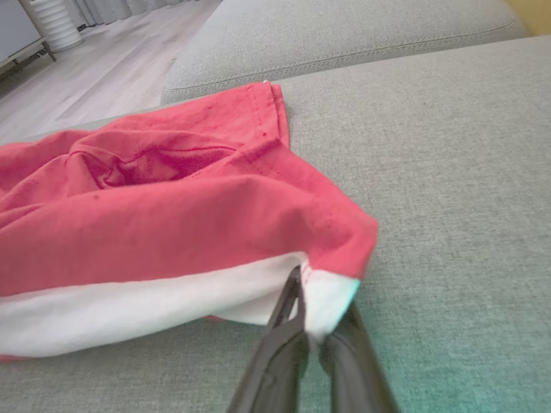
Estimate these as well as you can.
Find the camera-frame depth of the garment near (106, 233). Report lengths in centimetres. 14.3 cm.
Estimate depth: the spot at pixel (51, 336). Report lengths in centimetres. 14.2 cm.
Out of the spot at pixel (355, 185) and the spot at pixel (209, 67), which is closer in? The spot at pixel (355, 185).
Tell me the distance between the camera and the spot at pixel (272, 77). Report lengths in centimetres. 50.6 cm.
